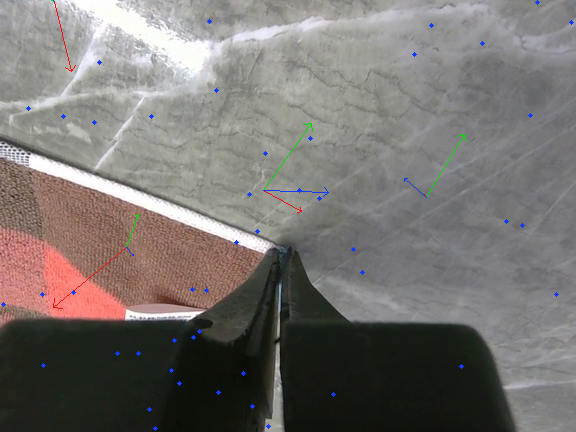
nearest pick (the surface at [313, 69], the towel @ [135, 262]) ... surface at [313, 69]
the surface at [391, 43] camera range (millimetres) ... 97
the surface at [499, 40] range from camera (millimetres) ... 94
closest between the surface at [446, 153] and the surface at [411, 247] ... surface at [446, 153]
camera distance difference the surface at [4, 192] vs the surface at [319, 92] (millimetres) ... 37
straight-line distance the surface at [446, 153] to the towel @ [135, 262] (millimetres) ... 138
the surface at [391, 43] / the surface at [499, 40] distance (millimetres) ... 28
